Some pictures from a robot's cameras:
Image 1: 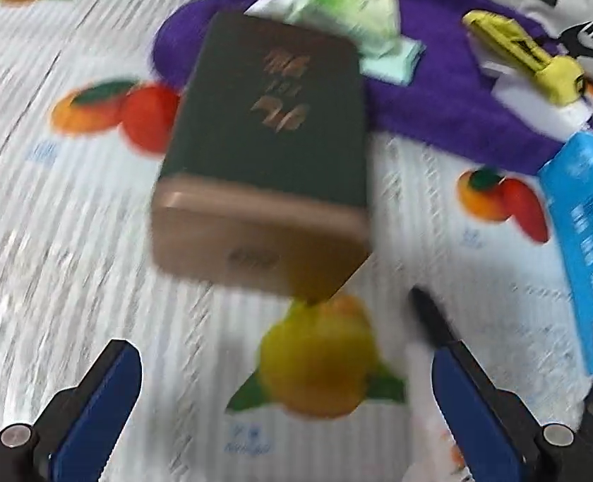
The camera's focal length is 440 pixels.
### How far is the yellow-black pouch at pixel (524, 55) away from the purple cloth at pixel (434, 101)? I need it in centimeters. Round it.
About 11 cm.

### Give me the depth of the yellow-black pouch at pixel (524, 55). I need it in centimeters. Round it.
About 28 cm.

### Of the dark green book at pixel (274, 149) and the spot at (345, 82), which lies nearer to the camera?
The dark green book at pixel (274, 149).

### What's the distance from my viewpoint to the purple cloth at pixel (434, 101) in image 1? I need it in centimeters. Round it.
About 24 cm.

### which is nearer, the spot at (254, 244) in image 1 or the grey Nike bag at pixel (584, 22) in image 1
The spot at (254, 244) in image 1.

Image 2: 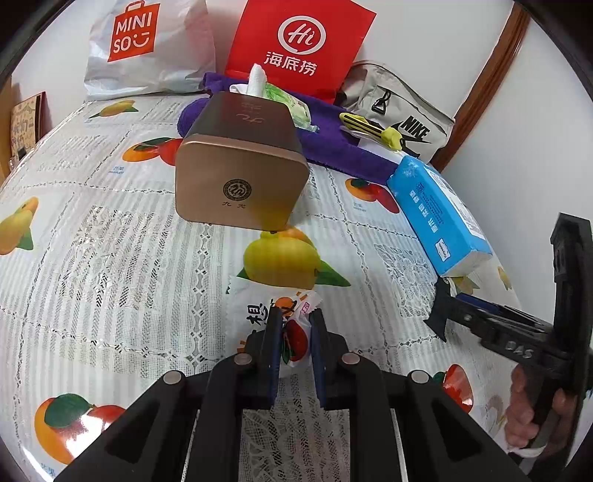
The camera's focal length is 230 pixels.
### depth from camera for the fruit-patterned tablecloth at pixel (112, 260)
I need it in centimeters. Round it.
About 11 cm.

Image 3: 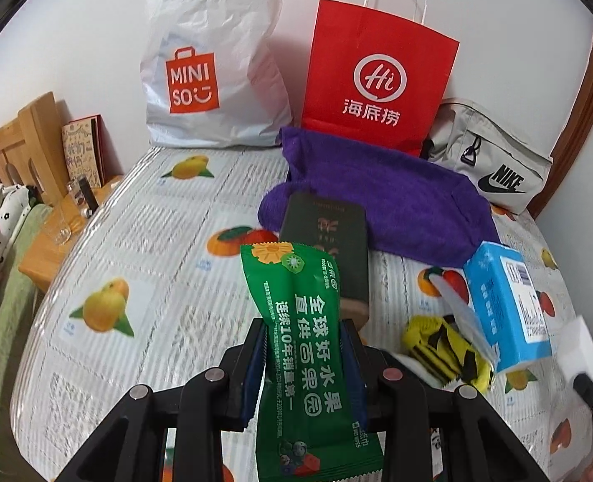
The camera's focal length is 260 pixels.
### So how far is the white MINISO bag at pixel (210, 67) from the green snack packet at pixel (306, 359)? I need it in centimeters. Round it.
About 35 cm.

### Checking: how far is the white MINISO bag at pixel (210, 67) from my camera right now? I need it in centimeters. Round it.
About 27 cm.

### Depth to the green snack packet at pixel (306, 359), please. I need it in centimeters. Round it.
About 10 cm.

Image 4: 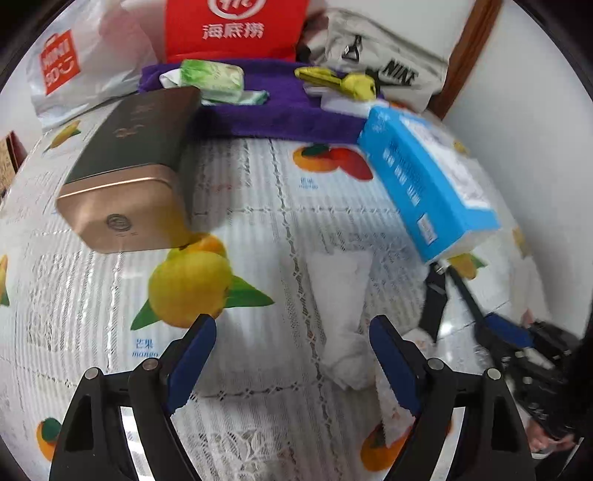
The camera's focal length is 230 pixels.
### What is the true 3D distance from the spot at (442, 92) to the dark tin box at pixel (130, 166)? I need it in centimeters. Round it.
About 80 cm.

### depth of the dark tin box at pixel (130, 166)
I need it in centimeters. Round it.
About 8 cm.

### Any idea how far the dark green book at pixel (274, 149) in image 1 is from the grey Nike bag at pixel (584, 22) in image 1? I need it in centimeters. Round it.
About 44 cm.

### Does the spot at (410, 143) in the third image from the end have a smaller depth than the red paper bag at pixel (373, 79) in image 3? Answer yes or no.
No.

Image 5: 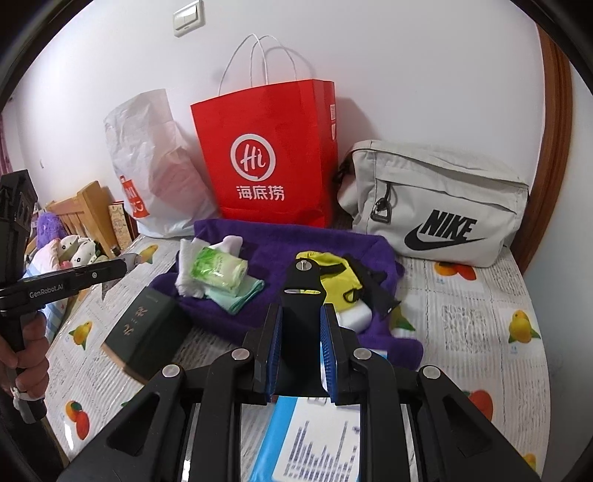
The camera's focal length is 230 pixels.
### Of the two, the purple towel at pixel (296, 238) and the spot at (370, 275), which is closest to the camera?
The spot at (370, 275).

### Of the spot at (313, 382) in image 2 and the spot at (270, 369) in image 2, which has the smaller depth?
The spot at (270, 369) in image 2.

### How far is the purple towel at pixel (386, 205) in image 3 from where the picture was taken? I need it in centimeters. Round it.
About 36 cm.

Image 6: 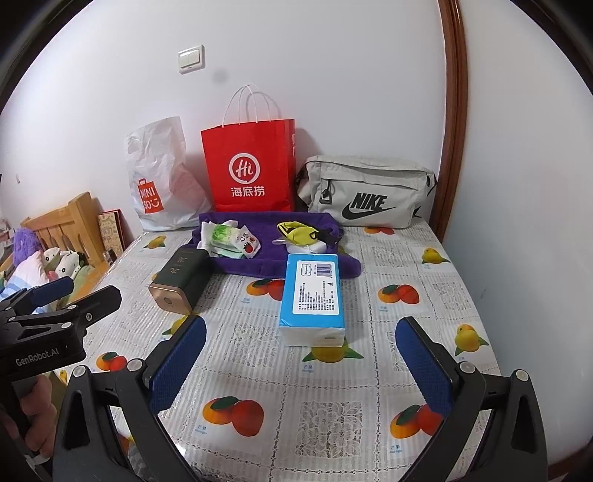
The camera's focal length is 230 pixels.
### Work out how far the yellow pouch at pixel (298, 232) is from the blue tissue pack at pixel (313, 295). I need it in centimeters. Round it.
About 16 cm.

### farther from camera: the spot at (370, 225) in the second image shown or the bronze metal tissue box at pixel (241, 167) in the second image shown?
The spot at (370, 225) in the second image shown.

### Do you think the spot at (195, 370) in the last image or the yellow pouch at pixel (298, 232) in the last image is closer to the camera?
The spot at (195, 370) in the last image.

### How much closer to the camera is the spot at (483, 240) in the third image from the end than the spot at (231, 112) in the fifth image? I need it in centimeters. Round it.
14 cm.

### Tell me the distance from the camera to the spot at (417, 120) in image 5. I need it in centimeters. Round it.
About 34 cm.

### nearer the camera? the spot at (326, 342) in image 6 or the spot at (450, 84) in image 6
The spot at (326, 342) in image 6.

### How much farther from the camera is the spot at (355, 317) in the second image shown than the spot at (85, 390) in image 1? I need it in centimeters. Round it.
6 cm.

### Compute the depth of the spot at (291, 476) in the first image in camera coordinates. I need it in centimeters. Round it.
About 16 cm.

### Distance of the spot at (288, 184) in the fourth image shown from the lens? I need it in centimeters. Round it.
About 18 cm.

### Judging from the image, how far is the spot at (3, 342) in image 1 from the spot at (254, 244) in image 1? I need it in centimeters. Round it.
About 12 cm.

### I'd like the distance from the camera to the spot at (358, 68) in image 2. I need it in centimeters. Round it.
About 36 cm.

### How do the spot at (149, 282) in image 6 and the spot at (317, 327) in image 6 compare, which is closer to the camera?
The spot at (317, 327) in image 6.

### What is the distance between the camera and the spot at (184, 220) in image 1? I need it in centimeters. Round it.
About 14 cm.

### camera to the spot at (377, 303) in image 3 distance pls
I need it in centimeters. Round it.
About 25 cm.

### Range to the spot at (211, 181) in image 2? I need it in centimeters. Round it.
About 12 cm.

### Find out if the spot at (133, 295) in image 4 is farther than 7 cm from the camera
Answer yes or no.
Yes.

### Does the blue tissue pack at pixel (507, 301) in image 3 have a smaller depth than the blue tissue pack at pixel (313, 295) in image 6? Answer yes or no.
Yes.

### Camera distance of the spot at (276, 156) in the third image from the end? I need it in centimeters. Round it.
About 19 cm.

